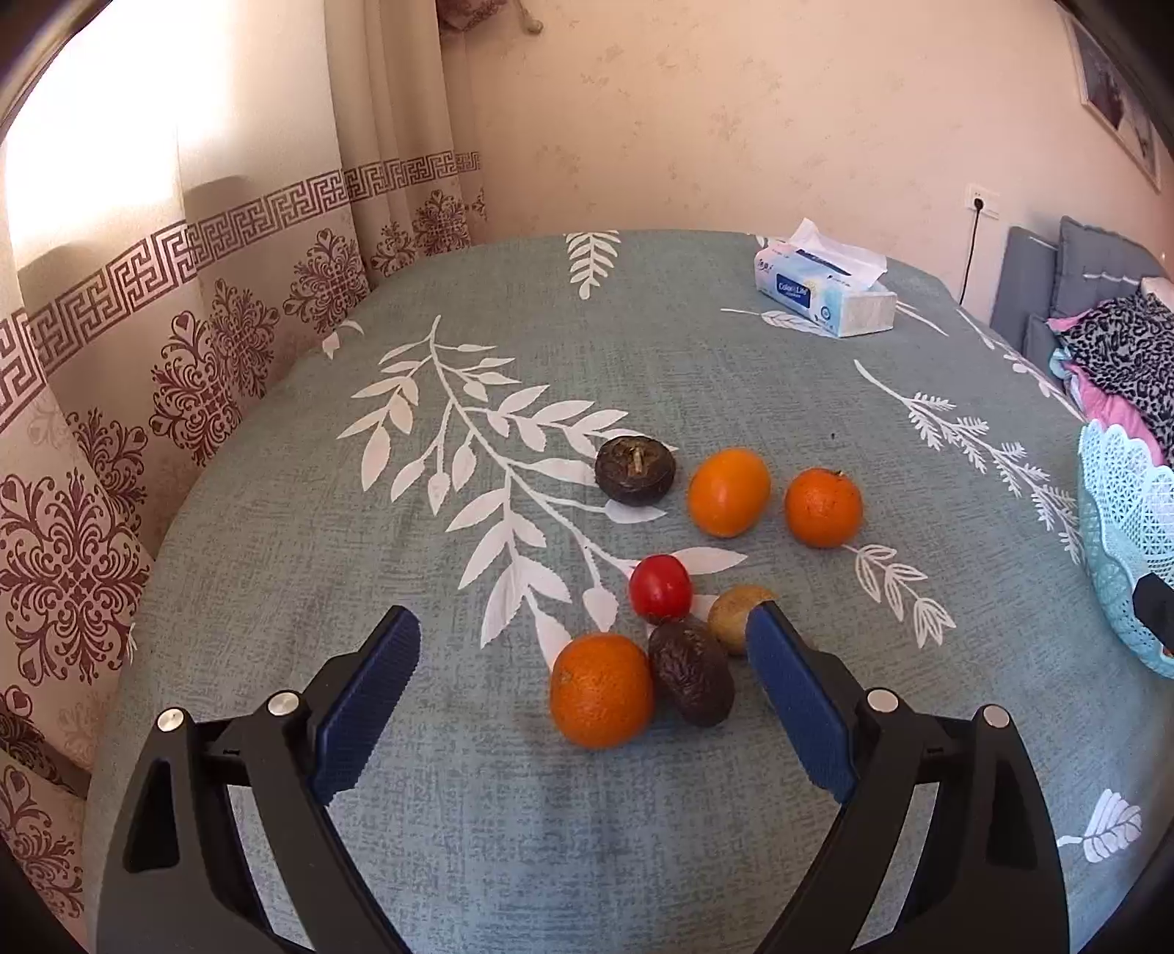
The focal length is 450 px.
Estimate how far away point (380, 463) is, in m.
0.25
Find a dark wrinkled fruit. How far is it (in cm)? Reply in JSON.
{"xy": [687, 657], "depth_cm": 13.0}
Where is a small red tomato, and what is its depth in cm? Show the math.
Location: (658, 588)
Edges: (629, 594), (691, 583)
Apparent size = √((691 - 629)² + (594 - 583)²) = 63 px
Real size ≈ 2.4 cm
Distance from the camera = focal length × real size / apparent size = 450 × 2.4 / 63 = 17.1 cm
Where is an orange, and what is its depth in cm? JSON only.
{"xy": [601, 680], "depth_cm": 12.5}
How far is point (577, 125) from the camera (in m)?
0.84
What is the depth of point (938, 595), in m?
0.16
